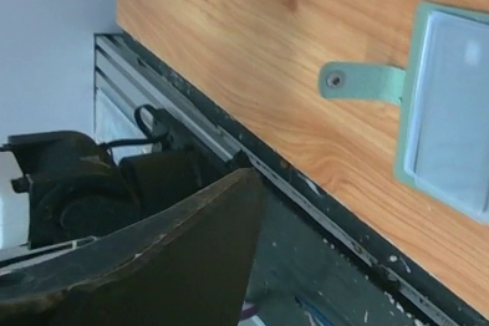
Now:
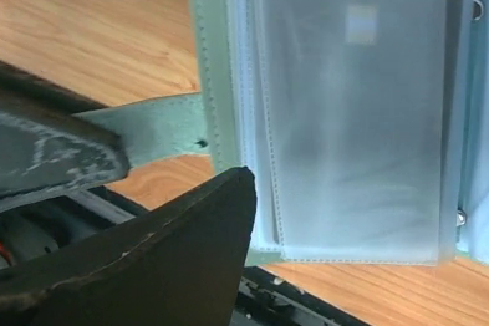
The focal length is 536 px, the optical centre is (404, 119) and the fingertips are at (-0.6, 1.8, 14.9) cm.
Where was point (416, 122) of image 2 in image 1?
[486, 122]
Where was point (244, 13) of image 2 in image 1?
[428, 38]
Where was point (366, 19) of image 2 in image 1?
[474, 51]
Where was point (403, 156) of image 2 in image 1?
[477, 140]
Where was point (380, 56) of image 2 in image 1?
[480, 76]
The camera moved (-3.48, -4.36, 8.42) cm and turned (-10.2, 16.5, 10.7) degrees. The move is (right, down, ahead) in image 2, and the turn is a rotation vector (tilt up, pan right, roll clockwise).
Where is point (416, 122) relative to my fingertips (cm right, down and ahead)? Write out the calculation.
Match in image 1: (486, 122)
Lens distortion: small
Corrected for the turn = (486, 122) rotated by (10.2, -16.5, -10.7) degrees = (321, 25)
Disparity in y = 25 - 122 = -97 px
Pixels from centre = 25 - 119 = -94 px
Depth = (focal length * move down - pixels from centre * move ahead) / disparity = (536 * (-4.36) - (-94) * 8.42) / (-97) = (-2336.96 - (-791.48)) / (-97) = -1545.48 / (-97) = 15.9 cm
Right of the camera = (x - centre x) * depth / focal length = (416 - 404) * 15.9 / 536 = 0.4 cm
Down from the camera = (y - centre y) * depth / focal length = (122 - 119) * 15.9 / 536 = 0.1 cm
From the fingertips = (right, down, depth) - fingertips = (0.4, 0.1, 15.9) - (-0.6, 1.8, 14.9) = (1.0, -1.7, 1.0) cm
If I closed now, would that point be between the fingertips? no
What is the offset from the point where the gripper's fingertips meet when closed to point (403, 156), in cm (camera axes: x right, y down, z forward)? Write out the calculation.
Match in image 1: (477, 140)
Lens distortion: small
Corrected for the turn = (477, 140) rotated by (10.2, -16.5, -10.7) degrees = (316, 44)
Disparity in y = 44 - 156 = -112 px
Pixels from centre = 44 - 119 = -75 px
Depth = (focal length * move down - pixels from centre * move ahead) / disparity = (536 * (-4.36) - (-75) * 8.42) / (-112) = (-2336.96 - (-631.5)) / (-112) = -1705.46 / (-112) = 15.2 cm
Right of the camera = (x - centre x) * depth / focal length = (403 - 404) * 15.2 / 536 = 0.0 cm
Down from the camera = (y - centre y) * depth / focal length = (156 - 119) * 15.2 / 536 = 1.0 cm
From the fingertips = (right, down, depth) - fingertips = (0.0, 1.0, 15.2) - (-0.6, 1.8, 14.9) = (0.6, -0.8, 0.3) cm
If I closed now, would that point be between the fingertips? maybe
